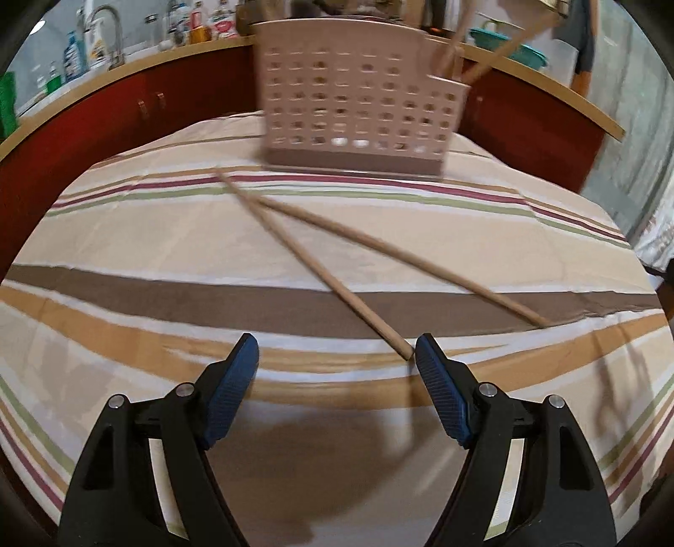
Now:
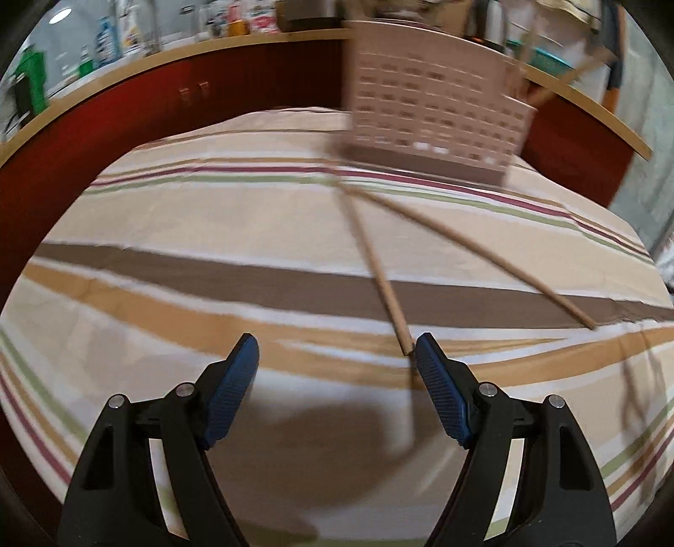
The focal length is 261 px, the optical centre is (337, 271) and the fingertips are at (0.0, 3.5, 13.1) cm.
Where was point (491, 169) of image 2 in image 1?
[422, 158]
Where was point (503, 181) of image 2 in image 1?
[441, 170]
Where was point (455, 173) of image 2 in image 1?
[382, 166]
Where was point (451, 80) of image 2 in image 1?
[364, 68]
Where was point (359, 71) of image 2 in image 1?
[266, 73]
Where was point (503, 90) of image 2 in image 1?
[431, 71]
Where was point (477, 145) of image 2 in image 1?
[402, 133]
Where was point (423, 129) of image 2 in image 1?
[339, 124]
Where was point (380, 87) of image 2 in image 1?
[287, 86]
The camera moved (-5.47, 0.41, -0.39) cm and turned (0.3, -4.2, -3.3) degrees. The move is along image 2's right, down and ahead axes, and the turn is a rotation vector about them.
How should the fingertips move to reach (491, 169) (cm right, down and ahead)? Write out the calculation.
Same point in image 1: (422, 158)
Lens distortion: too large to triangulate
Estimated depth ≈ 21.9 cm
Right of the camera ≈ 15.9 cm
Down from the camera ≈ -10.6 cm
Offset = (right, down, depth) - fingertips = (15.9, -10.6, 21.9) - (0.0, 3.5, 13.1) = (15.9, -14.1, 8.8) cm
If I closed now, would that point be between the fingertips? no
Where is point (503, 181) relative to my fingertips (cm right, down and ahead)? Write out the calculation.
Same point in image 1: (441, 170)
Lens distortion: too large to triangulate
Estimated depth ≈ 22.9 cm
Right of the camera ≈ 18.0 cm
Down from the camera ≈ -9.8 cm
Offset = (right, down, depth) - fingertips = (18.0, -9.8, 22.9) - (0.0, 3.5, 13.1) = (18.0, -13.3, 9.8) cm
If I closed now, would that point be between the fingertips? no
